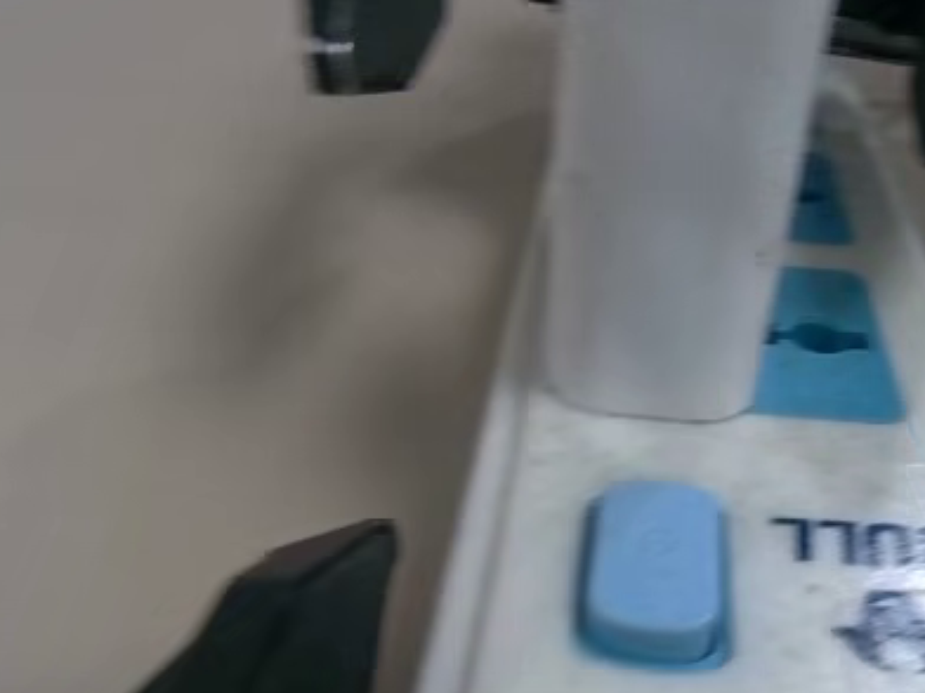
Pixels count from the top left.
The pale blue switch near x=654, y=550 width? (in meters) 0.013 meters
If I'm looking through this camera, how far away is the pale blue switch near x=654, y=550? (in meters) 0.085 meters
